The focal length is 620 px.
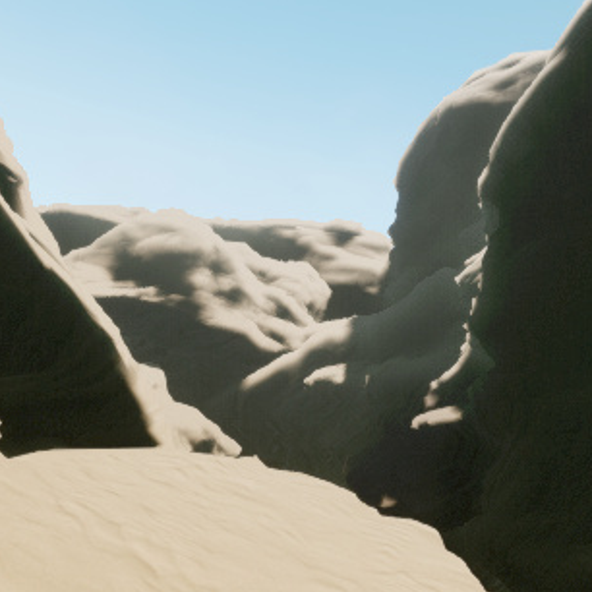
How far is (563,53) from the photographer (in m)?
32.7

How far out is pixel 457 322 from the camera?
188 feet

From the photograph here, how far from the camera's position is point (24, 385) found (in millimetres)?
19236

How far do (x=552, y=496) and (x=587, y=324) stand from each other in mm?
7914

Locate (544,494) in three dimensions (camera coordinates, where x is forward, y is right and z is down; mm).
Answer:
(27256, 10477, 8613)

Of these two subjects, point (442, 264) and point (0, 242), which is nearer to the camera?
point (0, 242)

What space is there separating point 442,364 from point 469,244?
2205 centimetres

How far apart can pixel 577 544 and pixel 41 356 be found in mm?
19815

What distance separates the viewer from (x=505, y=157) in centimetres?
3691

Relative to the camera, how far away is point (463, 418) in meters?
38.6

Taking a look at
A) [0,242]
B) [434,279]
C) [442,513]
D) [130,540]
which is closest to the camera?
[130,540]

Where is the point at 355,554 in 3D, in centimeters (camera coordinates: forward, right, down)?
(1023, 95, 436)

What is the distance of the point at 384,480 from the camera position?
144 ft

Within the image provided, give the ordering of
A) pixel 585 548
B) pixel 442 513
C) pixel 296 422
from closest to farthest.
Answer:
pixel 585 548 < pixel 442 513 < pixel 296 422

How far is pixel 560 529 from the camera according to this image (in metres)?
24.7

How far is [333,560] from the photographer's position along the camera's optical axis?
9615 mm

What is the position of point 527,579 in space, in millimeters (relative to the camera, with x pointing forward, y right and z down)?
(23645, 8587, 10773)

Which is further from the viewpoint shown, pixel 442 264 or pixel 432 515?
pixel 442 264

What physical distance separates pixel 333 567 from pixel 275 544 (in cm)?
97

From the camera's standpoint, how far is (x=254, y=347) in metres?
76.2

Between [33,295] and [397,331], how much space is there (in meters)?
49.6

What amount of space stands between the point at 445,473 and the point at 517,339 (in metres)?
13.1
